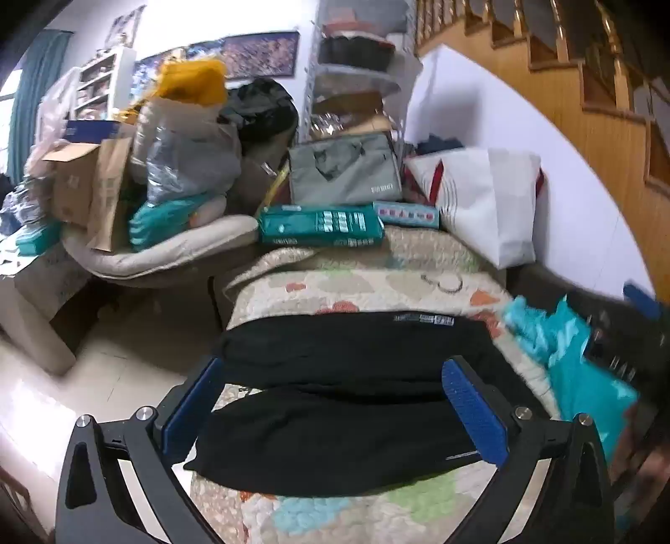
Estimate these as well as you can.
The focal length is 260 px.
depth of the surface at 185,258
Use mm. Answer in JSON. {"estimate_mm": 535}
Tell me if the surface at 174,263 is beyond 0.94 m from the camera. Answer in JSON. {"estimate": false}
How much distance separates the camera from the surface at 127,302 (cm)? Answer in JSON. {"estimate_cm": 95.0}
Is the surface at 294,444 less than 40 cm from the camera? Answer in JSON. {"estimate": true}
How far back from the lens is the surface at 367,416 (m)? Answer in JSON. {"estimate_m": 0.312}
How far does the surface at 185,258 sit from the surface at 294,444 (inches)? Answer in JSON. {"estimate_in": 18.8}
